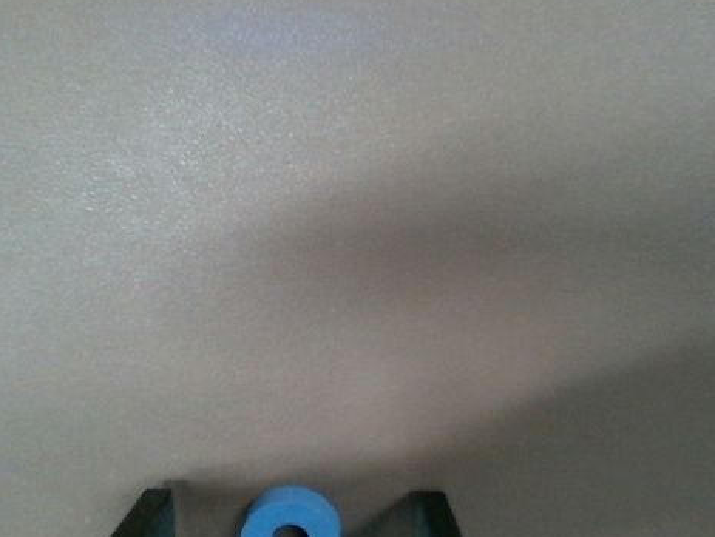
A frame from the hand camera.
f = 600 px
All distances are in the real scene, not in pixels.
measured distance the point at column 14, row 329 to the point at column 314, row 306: 3.1 inches
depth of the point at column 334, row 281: 5.7 inches
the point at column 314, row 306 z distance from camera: 5.7 inches
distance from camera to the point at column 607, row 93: 5.4 inches
